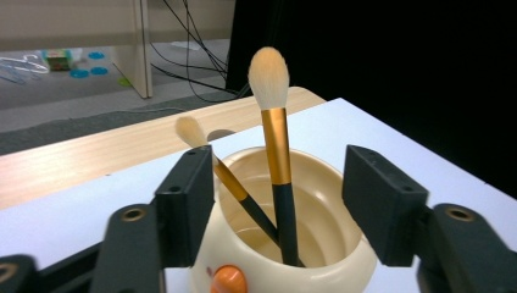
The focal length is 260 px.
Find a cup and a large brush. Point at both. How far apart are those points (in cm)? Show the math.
Cup: at (329, 256), depth: about 17.2 cm
Large brush: at (277, 151), depth: about 15.4 cm
Difference in the image plane: about 7.8 cm
Depth difference = 17.2 - 15.4 = 1.8 cm
Straight-line distance = sqrt(difference in the image plane^2 + depth difference^2) = sqrt(7.8^2 + 1.8^2) = 8.0 cm
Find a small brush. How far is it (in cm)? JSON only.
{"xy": [199, 133], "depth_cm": 10.0}
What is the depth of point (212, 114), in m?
0.410
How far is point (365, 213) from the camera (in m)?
0.087
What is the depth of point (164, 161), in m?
0.282
